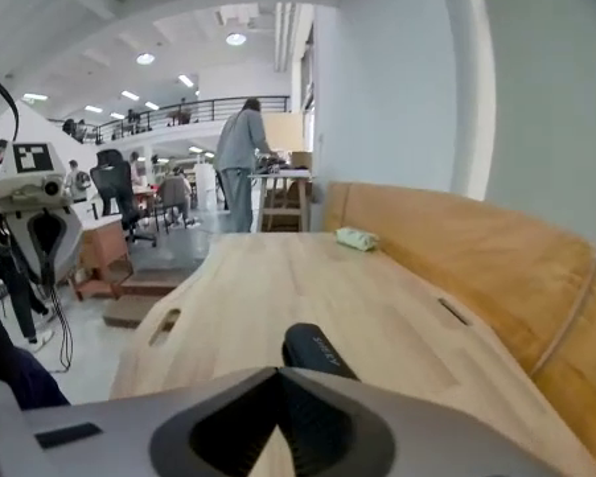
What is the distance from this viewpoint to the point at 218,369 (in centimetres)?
24.6

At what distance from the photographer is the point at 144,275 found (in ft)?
4.88

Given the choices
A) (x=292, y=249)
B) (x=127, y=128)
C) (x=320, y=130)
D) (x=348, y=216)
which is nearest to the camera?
(x=292, y=249)

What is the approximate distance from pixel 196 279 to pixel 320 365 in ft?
1.43

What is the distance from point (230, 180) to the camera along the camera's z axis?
170.0 centimetres

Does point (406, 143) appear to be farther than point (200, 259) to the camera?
No

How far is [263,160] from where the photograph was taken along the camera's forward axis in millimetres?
1806

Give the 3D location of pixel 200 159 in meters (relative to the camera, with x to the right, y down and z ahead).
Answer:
(-2.567, -2.211, 4.906)

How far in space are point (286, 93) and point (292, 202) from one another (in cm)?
445.0

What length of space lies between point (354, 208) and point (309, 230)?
0.67m

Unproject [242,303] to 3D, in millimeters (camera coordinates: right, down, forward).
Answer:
(-124, 144, 415)

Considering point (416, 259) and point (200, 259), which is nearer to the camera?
point (416, 259)

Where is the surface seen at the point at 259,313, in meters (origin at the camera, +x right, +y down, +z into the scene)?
(-0.079, 0.156, 0.386)

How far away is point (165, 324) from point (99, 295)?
1.92m

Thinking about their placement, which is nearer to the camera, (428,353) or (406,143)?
(428,353)

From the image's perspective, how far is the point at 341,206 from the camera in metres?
1.31

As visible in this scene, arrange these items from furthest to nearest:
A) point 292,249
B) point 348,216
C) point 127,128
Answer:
1. point 127,128
2. point 348,216
3. point 292,249

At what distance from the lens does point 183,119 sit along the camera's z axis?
15.661ft

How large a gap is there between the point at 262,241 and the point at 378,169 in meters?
0.70

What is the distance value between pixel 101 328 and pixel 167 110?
6.04 metres

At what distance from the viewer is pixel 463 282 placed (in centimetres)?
44.1

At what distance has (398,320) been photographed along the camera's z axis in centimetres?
38.2

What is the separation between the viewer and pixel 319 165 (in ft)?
7.28
